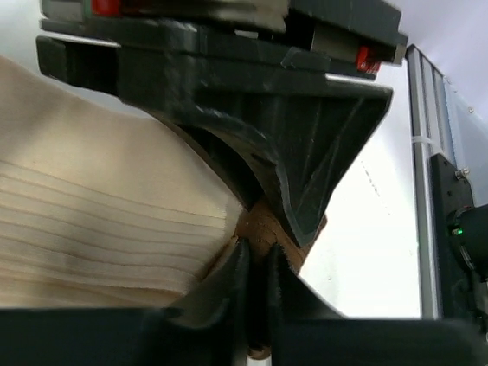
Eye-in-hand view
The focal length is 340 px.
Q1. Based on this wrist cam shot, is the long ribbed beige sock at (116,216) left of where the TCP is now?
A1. yep

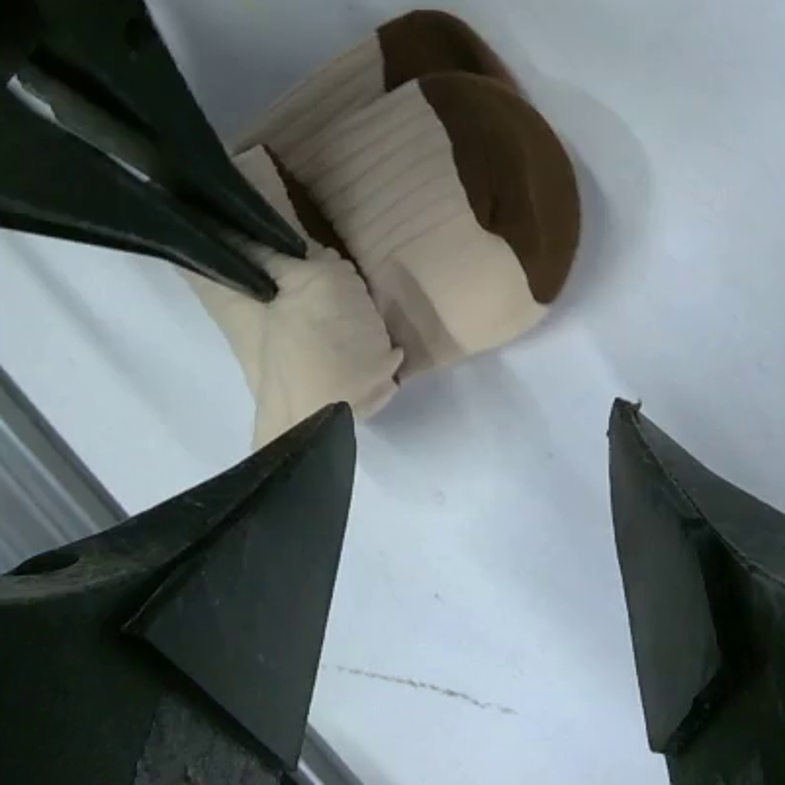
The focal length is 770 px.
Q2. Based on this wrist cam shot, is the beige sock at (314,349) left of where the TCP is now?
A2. yep

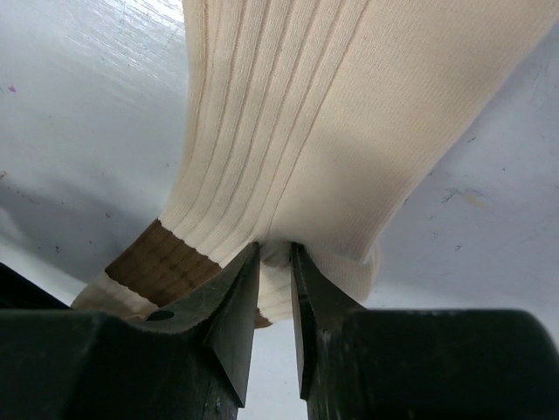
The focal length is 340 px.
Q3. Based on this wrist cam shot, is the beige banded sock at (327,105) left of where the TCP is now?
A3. nope

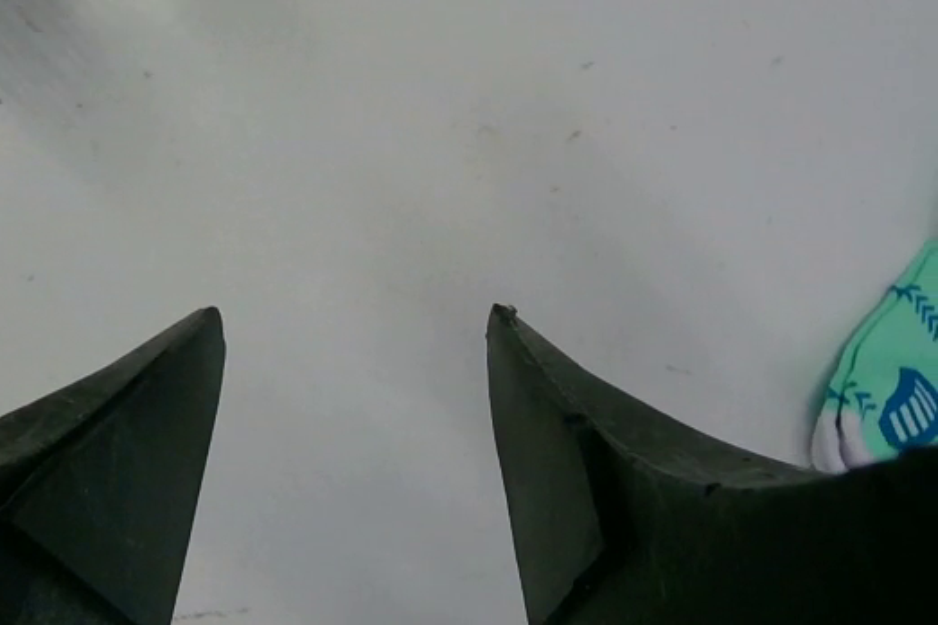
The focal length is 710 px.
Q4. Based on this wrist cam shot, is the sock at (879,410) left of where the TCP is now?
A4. nope

